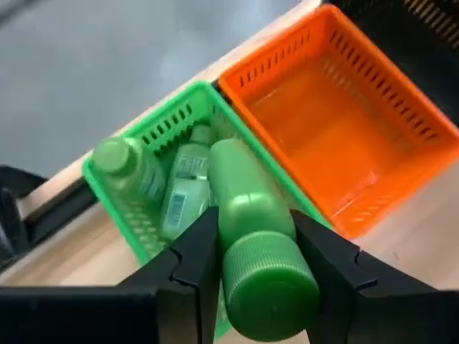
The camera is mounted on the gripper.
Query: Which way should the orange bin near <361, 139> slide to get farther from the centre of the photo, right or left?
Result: right
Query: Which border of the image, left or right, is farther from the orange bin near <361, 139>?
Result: left
